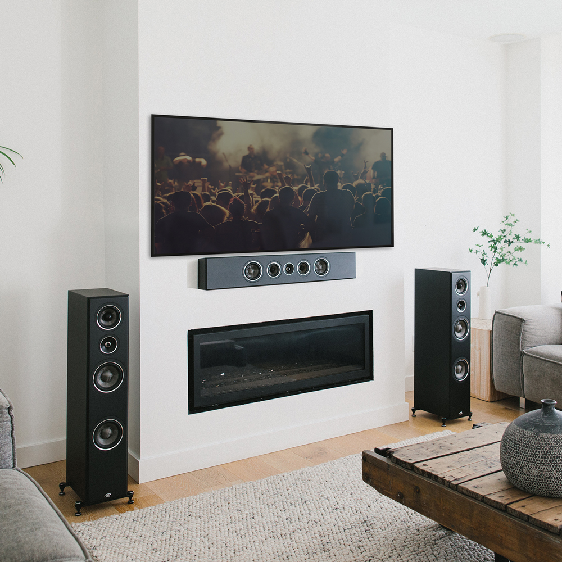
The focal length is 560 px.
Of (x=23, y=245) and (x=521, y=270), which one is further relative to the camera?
(x=521, y=270)

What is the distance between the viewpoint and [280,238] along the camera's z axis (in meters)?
3.04

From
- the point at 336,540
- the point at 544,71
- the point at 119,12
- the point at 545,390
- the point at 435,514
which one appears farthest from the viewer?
the point at 544,71

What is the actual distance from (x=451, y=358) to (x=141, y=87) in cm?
231

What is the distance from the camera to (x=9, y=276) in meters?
2.77

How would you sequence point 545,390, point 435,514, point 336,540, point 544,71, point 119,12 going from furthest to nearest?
1. point 544,71
2. point 545,390
3. point 119,12
4. point 336,540
5. point 435,514

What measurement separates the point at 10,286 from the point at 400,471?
80.7 inches

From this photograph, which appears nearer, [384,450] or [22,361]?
[384,450]

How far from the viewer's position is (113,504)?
2488 millimetres

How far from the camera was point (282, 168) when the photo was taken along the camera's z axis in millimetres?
3031

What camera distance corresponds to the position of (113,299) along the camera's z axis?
2.40 meters

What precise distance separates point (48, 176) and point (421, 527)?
2.41 metres

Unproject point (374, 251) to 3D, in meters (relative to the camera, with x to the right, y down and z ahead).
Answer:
(0.57, -0.18, 3.40)

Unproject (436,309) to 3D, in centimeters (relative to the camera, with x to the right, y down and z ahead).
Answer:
(97, 18, 346)

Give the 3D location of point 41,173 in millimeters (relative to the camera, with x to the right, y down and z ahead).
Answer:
(-1222, -549, 2846)

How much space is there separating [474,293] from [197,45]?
9.66ft

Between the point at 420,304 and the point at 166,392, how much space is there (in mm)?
1726

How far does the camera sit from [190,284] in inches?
110

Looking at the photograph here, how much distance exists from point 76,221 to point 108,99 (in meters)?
0.66

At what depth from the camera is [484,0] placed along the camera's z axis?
3.56 metres

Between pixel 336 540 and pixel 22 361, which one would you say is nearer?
pixel 336 540

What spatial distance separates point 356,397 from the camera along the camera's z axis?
133 inches

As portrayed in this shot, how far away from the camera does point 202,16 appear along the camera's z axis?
2.74 m
